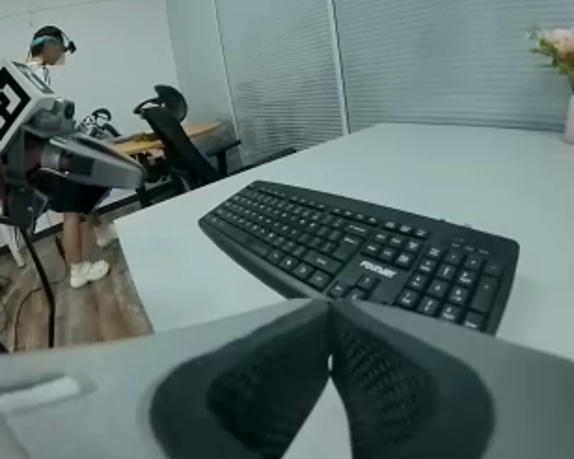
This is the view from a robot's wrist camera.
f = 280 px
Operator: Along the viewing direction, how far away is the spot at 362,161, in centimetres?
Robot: 68.3 centimetres
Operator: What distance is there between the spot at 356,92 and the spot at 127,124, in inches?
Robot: 98.5 inches
